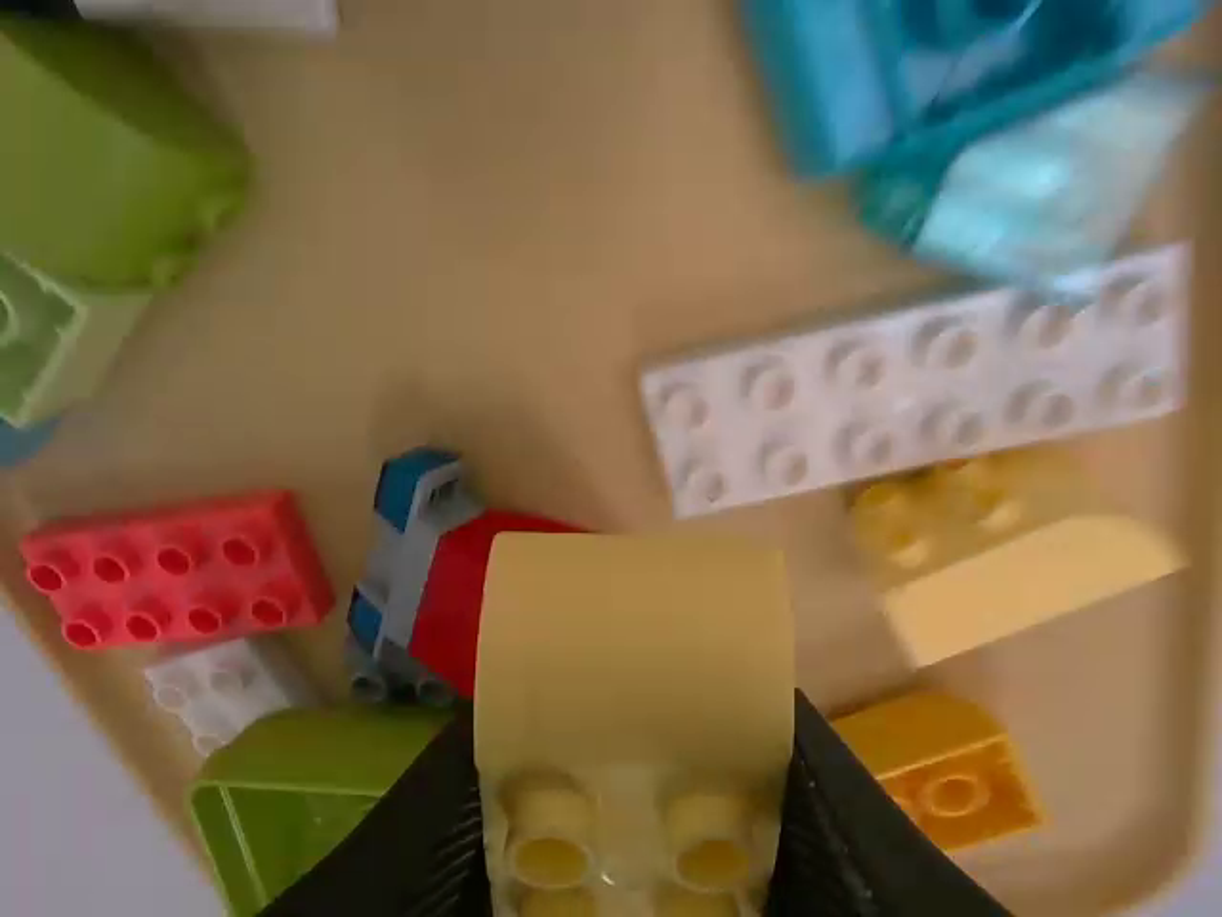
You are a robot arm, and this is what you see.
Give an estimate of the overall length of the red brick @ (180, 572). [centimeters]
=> close to 7.0 centimeters
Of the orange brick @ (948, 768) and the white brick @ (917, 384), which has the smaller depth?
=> the white brick
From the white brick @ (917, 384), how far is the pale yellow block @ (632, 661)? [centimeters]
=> Around 9.6 centimeters, point to point.
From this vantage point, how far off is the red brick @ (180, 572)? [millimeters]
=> Maybe 172 millimeters.
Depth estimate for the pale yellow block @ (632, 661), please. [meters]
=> 0.077 meters or so.
